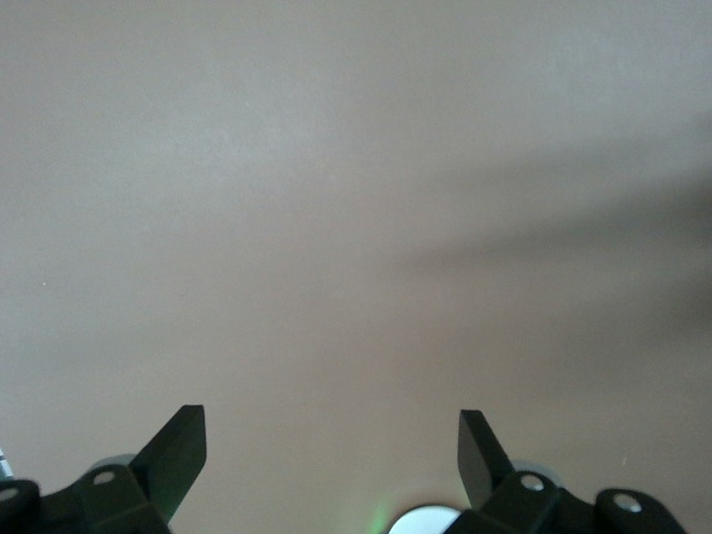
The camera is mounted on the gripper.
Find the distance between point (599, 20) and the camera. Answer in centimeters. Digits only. 48.9
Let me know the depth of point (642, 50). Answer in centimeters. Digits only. 49.6
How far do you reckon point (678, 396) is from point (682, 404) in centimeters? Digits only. 1.5
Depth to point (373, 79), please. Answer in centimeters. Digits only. 51.5
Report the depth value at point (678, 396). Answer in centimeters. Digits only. 60.7
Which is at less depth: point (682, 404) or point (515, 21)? point (515, 21)
